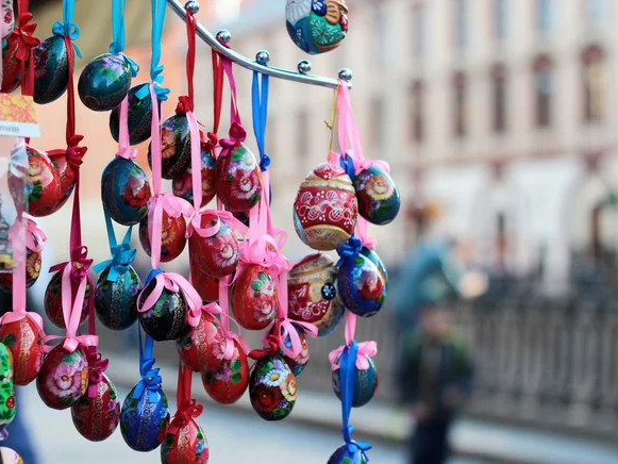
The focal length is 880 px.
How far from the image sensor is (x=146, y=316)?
3.87ft

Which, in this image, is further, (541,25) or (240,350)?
(541,25)

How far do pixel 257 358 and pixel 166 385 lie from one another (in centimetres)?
673

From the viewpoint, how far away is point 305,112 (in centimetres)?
3081

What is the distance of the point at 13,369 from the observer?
1.10m

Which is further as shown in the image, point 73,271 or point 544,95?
point 544,95

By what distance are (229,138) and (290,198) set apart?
2867 cm

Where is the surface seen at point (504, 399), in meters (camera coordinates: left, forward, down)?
(-1.61, 7.23, 1.38)

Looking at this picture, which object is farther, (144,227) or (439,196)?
(439,196)

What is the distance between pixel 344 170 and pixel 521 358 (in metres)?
6.18

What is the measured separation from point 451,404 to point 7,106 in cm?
418

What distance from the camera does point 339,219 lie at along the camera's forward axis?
1325 millimetres

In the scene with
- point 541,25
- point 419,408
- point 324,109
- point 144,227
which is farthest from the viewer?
point 324,109

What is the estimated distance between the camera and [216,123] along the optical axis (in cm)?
135

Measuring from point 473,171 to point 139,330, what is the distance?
81.1 ft

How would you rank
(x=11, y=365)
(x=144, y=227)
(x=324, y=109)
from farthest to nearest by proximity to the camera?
(x=324, y=109) → (x=144, y=227) → (x=11, y=365)

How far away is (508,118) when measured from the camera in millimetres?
24838

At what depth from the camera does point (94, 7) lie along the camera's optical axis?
6.87 ft

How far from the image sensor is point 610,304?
22.3ft

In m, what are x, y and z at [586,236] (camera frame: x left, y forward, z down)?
(-7.29, 23.09, 0.13)

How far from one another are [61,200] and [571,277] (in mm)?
17482

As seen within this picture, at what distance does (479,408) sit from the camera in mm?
7245

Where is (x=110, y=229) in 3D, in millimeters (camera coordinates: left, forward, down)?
(284, 1253, -4)
